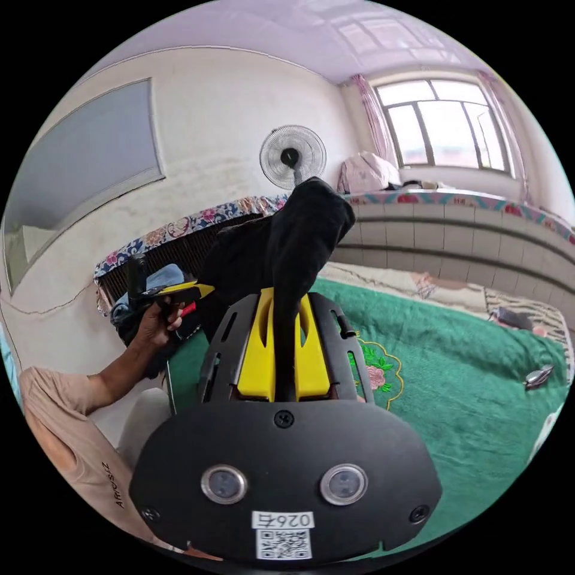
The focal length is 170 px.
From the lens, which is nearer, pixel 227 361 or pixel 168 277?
pixel 227 361

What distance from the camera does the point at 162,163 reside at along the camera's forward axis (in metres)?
0.727

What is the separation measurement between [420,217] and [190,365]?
139.5 centimetres

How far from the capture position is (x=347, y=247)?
1351mm

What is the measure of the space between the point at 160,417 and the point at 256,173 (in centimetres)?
155.9

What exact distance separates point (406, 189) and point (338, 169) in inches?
53.14

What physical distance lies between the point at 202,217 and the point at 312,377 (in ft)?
3.769

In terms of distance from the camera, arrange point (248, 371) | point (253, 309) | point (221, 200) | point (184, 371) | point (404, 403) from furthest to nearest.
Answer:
point (221, 200), point (184, 371), point (404, 403), point (253, 309), point (248, 371)

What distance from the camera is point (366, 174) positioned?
5.032ft

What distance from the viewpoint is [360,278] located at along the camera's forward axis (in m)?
0.664

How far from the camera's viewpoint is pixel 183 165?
82.1cm

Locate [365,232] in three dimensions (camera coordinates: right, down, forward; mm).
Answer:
(586, -444, 1168)

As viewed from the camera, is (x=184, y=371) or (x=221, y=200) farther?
(x=221, y=200)

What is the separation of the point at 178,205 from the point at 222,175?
39.3cm

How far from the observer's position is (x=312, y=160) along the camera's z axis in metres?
0.836

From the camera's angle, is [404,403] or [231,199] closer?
[404,403]

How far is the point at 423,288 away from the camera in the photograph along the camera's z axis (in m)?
0.486

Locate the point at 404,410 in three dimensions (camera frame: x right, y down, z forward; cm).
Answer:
(20.9, 21.5, 21.2)

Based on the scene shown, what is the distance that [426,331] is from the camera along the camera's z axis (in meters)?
0.332

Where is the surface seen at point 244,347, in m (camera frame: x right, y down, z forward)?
(-0.021, 0.026, 0.074)

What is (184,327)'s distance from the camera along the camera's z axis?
53.5cm

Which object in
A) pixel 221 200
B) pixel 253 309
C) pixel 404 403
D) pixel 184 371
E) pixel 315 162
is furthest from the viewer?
pixel 221 200

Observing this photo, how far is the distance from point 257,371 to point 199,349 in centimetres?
57.5
